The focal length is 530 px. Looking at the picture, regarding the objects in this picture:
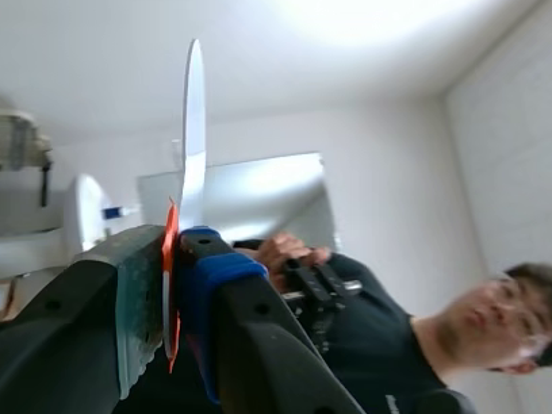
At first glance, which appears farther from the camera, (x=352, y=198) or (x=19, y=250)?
(x=352, y=198)

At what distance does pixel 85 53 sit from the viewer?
5.593 feet

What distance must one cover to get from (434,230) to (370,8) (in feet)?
3.906

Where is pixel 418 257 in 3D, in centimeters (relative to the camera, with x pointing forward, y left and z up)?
(253.2, -65.9, -24.0)

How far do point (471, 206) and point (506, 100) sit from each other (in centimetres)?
55.7

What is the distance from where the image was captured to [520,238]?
2190 millimetres

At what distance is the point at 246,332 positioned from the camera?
8.4 cm

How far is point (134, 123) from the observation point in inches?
90.23

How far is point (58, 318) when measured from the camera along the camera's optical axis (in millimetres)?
80

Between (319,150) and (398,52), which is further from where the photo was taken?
(319,150)

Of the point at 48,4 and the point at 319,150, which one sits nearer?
the point at 48,4

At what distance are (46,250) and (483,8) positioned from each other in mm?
1909

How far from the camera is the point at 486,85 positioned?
2.263 metres

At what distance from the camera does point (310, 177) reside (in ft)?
8.787

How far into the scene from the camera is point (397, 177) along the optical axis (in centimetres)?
257.4

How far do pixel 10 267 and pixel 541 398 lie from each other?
2.252 meters

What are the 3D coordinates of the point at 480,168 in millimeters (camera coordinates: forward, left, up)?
(2404, -886, 165)
